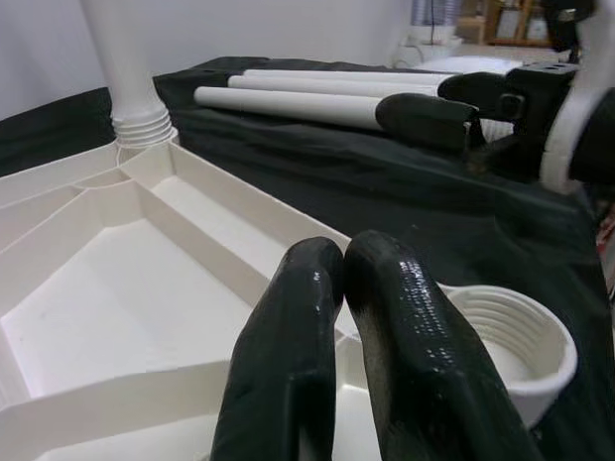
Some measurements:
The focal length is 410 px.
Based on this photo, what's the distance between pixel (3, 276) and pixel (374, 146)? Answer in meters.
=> Estimated: 0.311m.
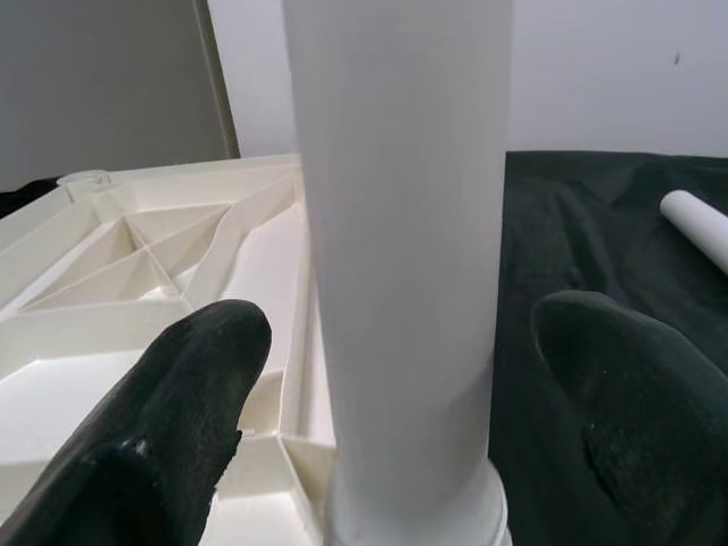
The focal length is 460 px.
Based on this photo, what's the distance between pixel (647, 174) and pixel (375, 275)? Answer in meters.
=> Estimated: 0.501m.
